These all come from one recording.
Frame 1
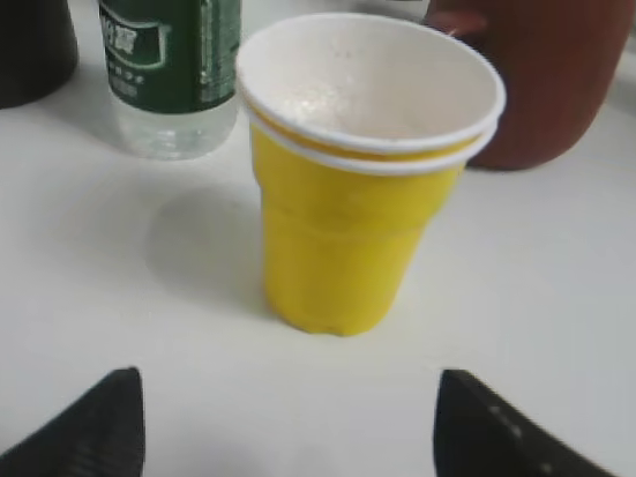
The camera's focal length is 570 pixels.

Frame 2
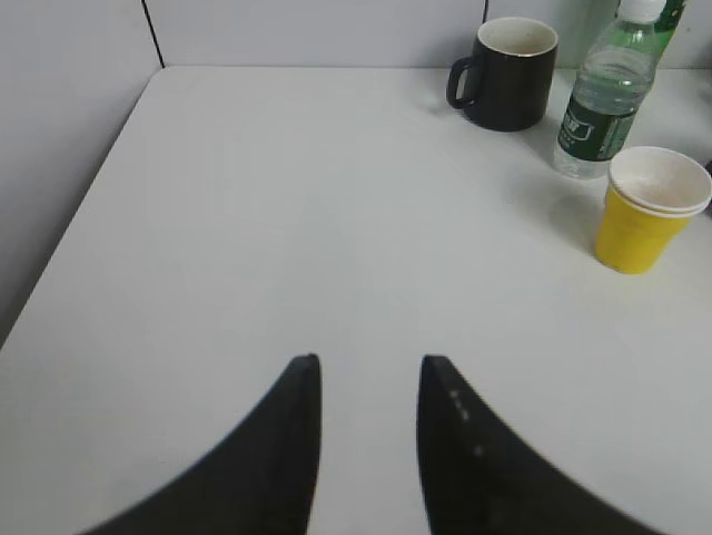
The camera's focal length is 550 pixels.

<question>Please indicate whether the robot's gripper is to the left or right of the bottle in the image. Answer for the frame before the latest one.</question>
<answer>Right.</answer>
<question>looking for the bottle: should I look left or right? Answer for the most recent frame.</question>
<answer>Right.</answer>
